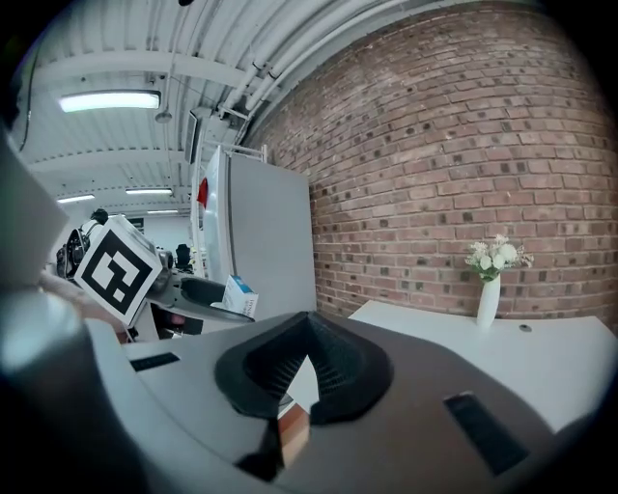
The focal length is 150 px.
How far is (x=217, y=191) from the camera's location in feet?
1.671

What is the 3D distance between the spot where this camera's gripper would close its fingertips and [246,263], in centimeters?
57.0

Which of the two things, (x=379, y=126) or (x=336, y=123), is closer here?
(x=379, y=126)

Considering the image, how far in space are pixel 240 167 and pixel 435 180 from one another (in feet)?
2.760

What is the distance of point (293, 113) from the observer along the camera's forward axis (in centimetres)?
102.6

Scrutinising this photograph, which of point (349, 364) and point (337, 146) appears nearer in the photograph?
point (349, 364)

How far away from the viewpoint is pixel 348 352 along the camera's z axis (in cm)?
6.4

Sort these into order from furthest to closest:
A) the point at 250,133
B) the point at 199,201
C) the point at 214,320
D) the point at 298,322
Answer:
the point at 250,133 → the point at 199,201 → the point at 214,320 → the point at 298,322

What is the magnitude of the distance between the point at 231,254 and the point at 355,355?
0.608 m

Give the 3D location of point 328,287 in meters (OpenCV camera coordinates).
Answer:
(0.125, 0.283, 0.951)

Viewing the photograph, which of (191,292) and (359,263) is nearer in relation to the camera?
(191,292)

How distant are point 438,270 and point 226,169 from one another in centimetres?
99.8

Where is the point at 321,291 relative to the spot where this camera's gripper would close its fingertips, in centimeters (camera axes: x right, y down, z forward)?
(8.4, 28.0, 89.7)

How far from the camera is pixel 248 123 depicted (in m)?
1.395

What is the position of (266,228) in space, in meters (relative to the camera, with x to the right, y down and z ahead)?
(-0.213, -0.081, 0.681)

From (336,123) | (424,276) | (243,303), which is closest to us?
(243,303)

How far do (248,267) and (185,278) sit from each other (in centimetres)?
45.9

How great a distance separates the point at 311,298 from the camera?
92.1 centimetres

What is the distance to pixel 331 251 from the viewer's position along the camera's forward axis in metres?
0.907

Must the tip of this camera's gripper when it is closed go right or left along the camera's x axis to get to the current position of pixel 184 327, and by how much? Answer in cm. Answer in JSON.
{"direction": "left", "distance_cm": 11.9}

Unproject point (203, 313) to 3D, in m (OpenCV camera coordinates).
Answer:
(-0.104, 0.067, 0.116)

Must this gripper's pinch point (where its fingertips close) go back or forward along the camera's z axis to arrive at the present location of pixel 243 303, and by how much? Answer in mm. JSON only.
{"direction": "forward", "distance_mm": 44}

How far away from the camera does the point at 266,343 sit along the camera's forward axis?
0.065 m

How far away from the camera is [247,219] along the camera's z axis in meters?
0.611

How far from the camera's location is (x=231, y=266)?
0.557 m

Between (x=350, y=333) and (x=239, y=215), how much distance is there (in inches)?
24.79

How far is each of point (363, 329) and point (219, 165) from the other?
702mm
